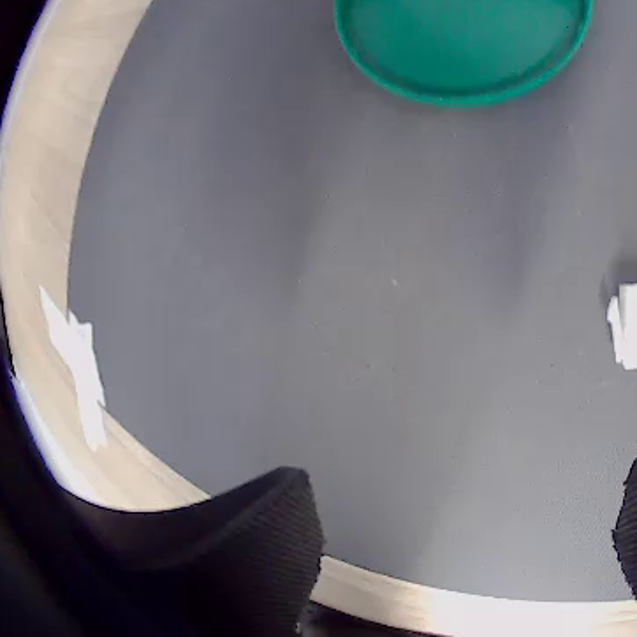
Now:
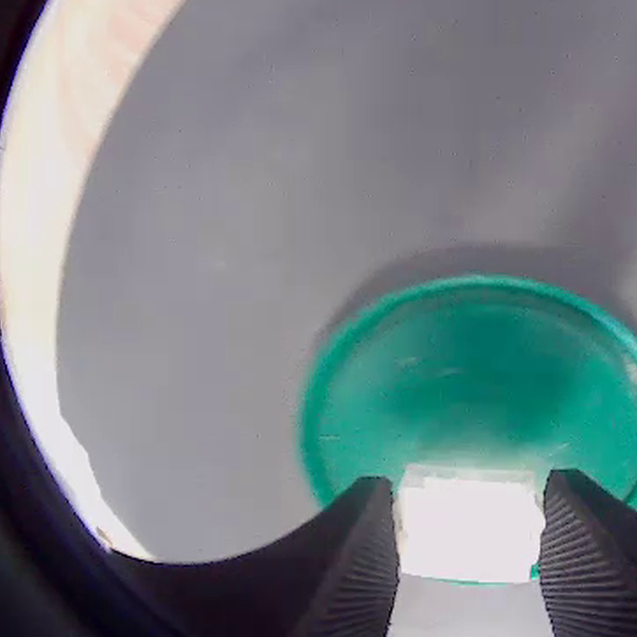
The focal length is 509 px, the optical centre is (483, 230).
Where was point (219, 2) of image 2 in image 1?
out of view
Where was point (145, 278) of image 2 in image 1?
[201, 22]
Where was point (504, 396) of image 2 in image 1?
out of view
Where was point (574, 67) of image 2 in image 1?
out of view
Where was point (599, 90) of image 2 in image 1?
out of view
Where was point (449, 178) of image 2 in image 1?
out of view
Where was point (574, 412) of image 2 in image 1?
out of view
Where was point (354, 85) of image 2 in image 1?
out of view
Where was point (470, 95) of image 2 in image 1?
out of view
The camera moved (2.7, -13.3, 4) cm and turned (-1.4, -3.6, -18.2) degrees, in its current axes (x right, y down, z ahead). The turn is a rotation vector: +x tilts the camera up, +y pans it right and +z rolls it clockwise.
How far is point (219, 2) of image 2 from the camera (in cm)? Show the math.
In image 1: out of view, so can't triangulate
Depth by eye ~ 11.5 cm
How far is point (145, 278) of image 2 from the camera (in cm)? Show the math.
In image 1: (201, 22)
Lens distortion: too large to triangulate
Depth by eye ~ 11.0 cm
